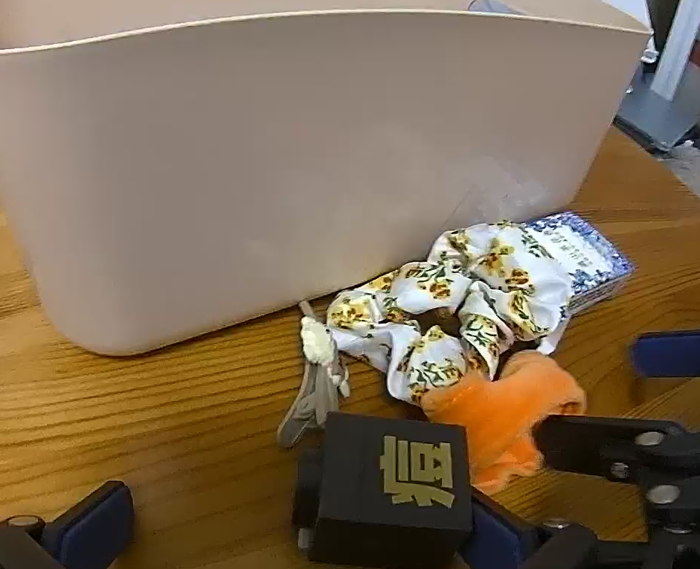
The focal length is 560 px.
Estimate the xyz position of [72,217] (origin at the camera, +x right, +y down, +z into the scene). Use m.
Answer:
(-0.069, -0.019, 0.127)

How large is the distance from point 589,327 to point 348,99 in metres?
0.154

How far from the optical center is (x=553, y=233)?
0.240 m

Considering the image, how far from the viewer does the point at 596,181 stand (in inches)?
13.36

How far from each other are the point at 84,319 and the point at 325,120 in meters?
0.094

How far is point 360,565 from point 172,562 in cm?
5.2

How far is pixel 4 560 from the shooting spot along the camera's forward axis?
68 millimetres

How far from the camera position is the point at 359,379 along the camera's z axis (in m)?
0.190

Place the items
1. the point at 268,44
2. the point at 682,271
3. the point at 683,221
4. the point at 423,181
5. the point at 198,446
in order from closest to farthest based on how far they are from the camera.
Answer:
the point at 268,44
the point at 198,446
the point at 423,181
the point at 682,271
the point at 683,221

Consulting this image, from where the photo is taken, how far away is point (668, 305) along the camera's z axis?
255mm

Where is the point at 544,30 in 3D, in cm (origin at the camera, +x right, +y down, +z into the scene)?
(6.5, -8.4, 16.2)

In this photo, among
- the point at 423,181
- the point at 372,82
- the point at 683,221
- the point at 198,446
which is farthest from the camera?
the point at 683,221

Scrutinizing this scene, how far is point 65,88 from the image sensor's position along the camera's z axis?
10.0cm

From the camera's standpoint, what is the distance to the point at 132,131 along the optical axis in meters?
0.115

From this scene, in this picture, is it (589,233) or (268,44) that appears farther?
(589,233)

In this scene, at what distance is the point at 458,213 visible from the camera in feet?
0.696

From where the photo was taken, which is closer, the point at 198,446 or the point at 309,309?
the point at 198,446

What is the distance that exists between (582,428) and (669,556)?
70mm

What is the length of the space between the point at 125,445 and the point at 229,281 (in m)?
0.062

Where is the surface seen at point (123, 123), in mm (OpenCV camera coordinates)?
(-49, -37, 113)

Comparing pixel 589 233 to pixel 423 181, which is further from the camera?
pixel 589 233

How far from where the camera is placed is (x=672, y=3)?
29.51 inches

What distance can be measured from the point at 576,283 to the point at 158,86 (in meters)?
0.176
